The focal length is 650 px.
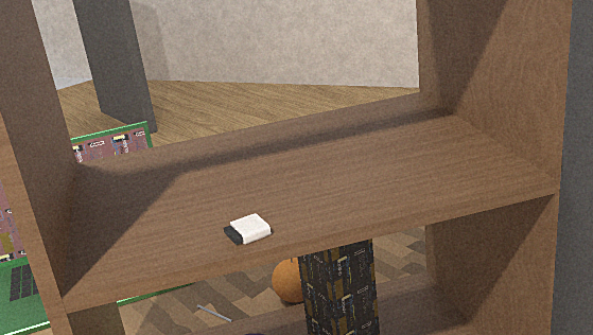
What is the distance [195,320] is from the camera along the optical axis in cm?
100.1

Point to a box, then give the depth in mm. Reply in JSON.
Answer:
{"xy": [341, 297], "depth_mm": 826}

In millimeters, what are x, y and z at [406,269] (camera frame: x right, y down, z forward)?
(180, 167, 1059)

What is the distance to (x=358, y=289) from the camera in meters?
0.840

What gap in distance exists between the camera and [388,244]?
44.64 inches

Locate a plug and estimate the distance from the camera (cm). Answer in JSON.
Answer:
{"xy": [247, 229], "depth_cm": 58.8}

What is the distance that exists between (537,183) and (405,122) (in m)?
0.215

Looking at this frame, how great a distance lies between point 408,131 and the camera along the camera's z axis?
0.776 meters

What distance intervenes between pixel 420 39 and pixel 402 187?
28.6 centimetres

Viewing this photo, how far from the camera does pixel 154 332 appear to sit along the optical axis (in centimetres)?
98.6

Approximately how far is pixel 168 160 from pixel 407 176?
29.4 cm

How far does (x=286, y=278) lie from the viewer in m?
0.981

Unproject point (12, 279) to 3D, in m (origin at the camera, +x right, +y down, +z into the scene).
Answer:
(-0.507, 0.200, 1.146)

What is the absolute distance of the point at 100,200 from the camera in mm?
703

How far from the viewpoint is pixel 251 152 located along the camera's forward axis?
77.6cm
